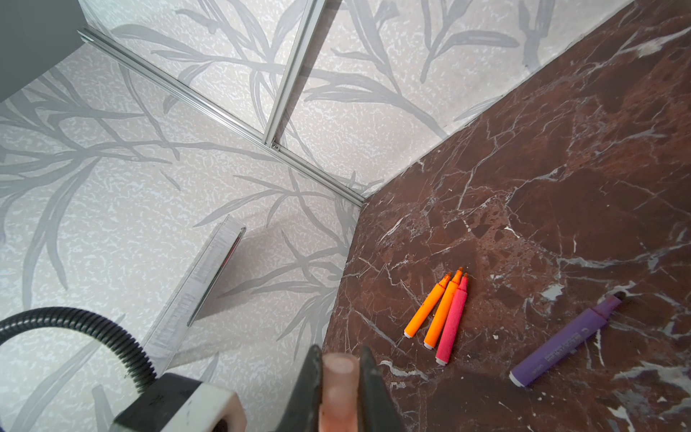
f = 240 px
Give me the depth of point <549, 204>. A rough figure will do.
Around 30 cm.
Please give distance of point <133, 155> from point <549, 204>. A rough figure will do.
Around 91 cm.
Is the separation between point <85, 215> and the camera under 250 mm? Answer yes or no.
No.
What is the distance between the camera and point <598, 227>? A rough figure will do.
Around 25 cm.
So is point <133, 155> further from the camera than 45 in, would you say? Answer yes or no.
No.
